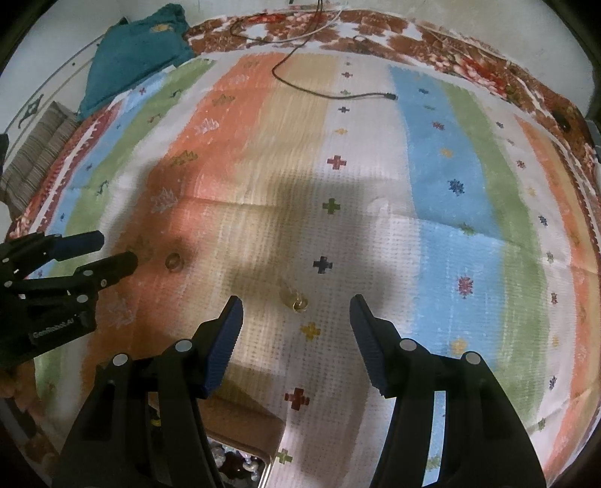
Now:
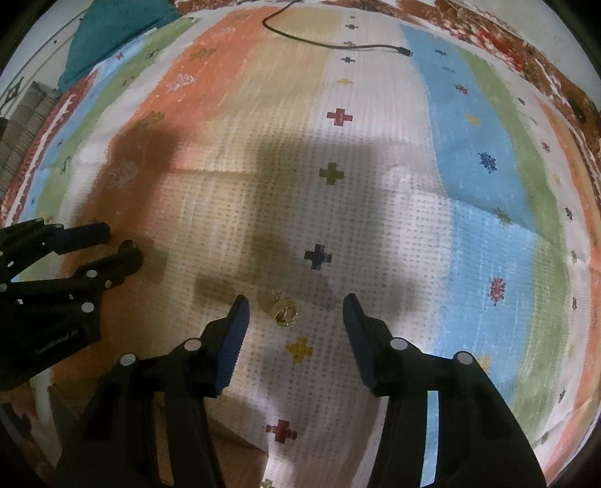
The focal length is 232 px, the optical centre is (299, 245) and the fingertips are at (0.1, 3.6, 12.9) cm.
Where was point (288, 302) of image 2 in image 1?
[301, 296]
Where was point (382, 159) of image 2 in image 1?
[368, 194]
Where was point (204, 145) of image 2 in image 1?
[234, 183]
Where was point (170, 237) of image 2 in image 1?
[211, 252]
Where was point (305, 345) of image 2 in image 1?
[314, 327]
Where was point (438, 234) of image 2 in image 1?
[410, 245]
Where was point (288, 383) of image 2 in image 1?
[302, 356]
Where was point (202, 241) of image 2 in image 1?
[237, 255]
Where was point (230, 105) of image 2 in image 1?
[252, 151]
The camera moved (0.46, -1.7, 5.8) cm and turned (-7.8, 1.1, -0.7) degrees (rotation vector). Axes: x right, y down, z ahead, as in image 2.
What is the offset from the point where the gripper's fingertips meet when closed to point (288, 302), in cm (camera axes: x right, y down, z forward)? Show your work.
Same point in image 1: (301, 296)
Lens distortion: small
Corrected for the turn = (301, 296) rotated by (7.8, -1.1, 0.7) degrees = (296, 264)
Shift in y = 264 - 302 = -38 px
Pixels from centre = 264 - 245 = 19 px
Depth = (focal length * move down - pixels from centre * move ahead) / shift = (232 * (-1.7) - 19 * 5.8) / (-38) = (-394.4 - 110.2) / (-38) = -504.6 / (-38) = 13.3 cm
Right of the camera = (x - centre x) * depth / focal length = (288 - 299) * 13.3 / 232 = -0.6 cm
Down from the camera = (y - centre y) * depth / focal length = (302 - 245) * 13.3 / 232 = 3.3 cm
From the fingertips = (right, down, depth) - fingertips = (-0.6, 3.3, 13.3) - (0.1, 3.6, 12.9) = (-0.7, -0.3, 0.4) cm
Between the fingers? yes
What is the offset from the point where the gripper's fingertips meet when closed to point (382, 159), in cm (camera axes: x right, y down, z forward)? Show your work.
Same point in image 1: (368, 194)
Lens distortion: too large to triangulate
Depth by eye: about 14.8 cm
Right of the camera: about 5.8 cm
Down from the camera: about -6.1 cm
From the fingertips = (right, down, depth) - fingertips = (5.8, -6.1, 14.8) - (0.1, 3.6, 12.9) = (5.7, -9.7, 1.9) cm
Between the fingers? no
